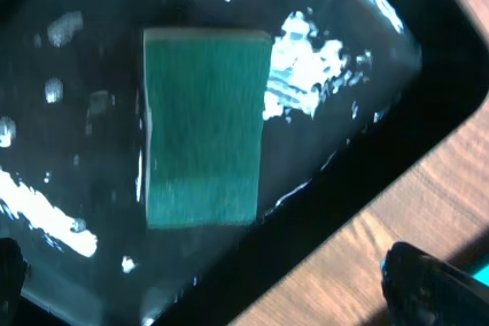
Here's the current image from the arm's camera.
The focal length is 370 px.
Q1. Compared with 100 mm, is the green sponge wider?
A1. no

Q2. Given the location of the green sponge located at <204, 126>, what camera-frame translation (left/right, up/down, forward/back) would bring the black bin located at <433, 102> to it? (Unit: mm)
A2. 116 left; 12 down; 20 back

